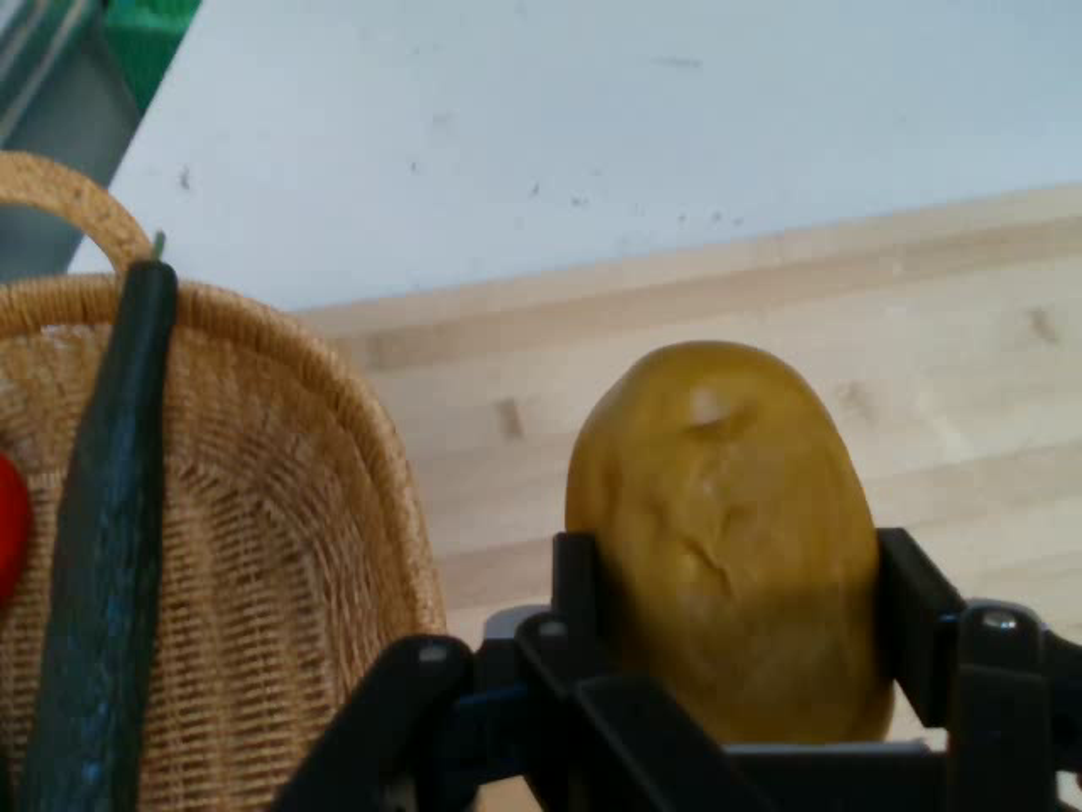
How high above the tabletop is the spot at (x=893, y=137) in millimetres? 0 millimetres
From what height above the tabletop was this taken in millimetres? 391 millimetres
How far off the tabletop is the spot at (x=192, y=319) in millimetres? 70 millimetres
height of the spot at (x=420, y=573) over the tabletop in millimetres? 83 millimetres
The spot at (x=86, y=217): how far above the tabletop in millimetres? 109 millimetres
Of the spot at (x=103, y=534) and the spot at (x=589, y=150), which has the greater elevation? the spot at (x=103, y=534)
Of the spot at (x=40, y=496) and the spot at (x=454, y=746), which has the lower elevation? the spot at (x=40, y=496)
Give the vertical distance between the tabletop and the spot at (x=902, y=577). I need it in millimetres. 240 millimetres
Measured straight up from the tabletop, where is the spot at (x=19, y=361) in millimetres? 50 millimetres
